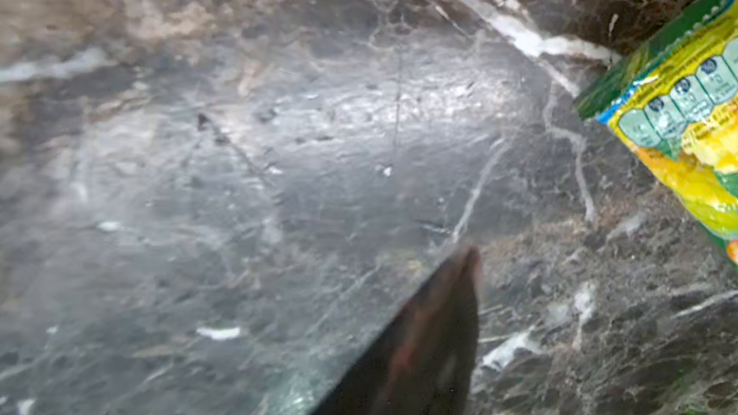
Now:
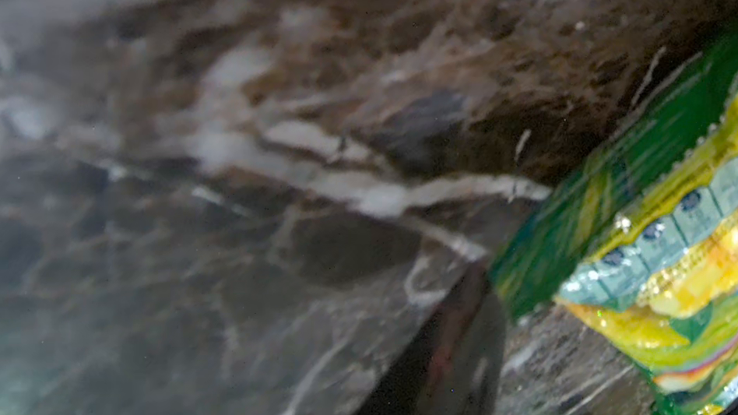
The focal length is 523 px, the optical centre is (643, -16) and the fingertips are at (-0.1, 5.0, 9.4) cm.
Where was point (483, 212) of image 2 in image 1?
[590, 72]
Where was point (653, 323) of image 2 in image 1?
[704, 176]
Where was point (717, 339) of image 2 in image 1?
out of view
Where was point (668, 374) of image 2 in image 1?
[735, 243]
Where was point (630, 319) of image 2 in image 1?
[685, 170]
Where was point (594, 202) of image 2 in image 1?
[637, 60]
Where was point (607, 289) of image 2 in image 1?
[658, 132]
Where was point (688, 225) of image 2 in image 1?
[711, 86]
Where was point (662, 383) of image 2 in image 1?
[736, 257]
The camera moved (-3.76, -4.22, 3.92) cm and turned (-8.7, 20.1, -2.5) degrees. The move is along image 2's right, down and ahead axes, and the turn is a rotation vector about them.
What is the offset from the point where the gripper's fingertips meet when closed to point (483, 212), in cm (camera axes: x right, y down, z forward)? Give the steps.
Match in image 1: (590, 72)
Lens distortion: small
Corrected for the turn = (590, 72) rotated by (8.7, -20.1, 2.5) degrees = (389, -11)
Disparity in y = -11 - 212 = -223 px
Pixels from centre = -11 - (-16) = 5 px
Depth = (focal length * move down - pixels from centre * move ahead) / disparity = (523 * (-4.22) - 5 * 3.92) / (-223) = (-2207.06 - 19.6) / (-223) = -2226.66 / (-223) = 10.0 cm
Right of the camera ≈ -3.1 cm
Down from the camera ≈ 4.1 cm
Offset = (right, down, depth) - fingertips = (-3.1, 4.1, 10.0) - (-0.1, 5.0, 9.4) = (-3.0, -0.9, 0.6) cm
Would closing now pinch that exact spot? maybe
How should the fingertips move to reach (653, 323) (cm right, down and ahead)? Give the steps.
Match in image 1: (704, 176)
Lens distortion: small
Corrected for the turn = (704, 176) rotated by (8.7, -20.1, 2.5) degrees = (512, 91)
Disparity in y = 91 - 323 = -232 px
Pixels from centre = 91 - (-16) = 107 px
Depth = (focal length * move down - pixels from centre * move ahead) / disparity = (523 * (-4.22) - 107 * 3.92) / (-232) = (-2207.06 - 419.44) / (-232) = -2626.5 / (-232) = 11.3 cm
Right of the camera ≈ 0.2 cm
Down from the camera ≈ 6.9 cm
Offset = (right, down, depth) - fingertips = (0.2, 6.9, 11.3) - (-0.1, 5.0, 9.4) = (0.3, 1.9, 1.9) cm
Would closing now pinch that exact spot? no
